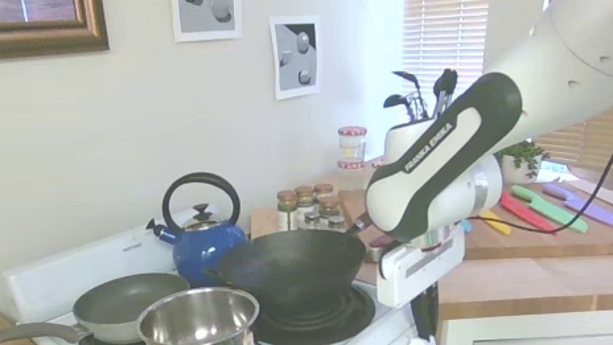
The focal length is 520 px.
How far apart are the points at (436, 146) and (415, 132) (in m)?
0.161
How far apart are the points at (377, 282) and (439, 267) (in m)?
0.121
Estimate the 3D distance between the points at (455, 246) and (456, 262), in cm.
2.8
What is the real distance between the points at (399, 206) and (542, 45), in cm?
21.9
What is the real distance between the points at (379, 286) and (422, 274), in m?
0.074
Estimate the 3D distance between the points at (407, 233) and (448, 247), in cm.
23.0
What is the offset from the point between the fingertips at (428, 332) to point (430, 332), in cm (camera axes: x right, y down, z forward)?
-0.3, -0.3, -1.5
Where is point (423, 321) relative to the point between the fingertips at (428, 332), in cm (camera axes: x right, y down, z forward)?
-1.5, -2.0, -1.7
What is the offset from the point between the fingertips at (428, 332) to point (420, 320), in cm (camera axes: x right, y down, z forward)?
-1.8, -2.2, -1.4
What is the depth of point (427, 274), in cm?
79.0
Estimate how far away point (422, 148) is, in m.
0.570
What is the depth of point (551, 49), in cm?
45.3
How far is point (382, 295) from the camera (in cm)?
76.0
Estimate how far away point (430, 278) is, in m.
0.796
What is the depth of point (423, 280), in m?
0.785
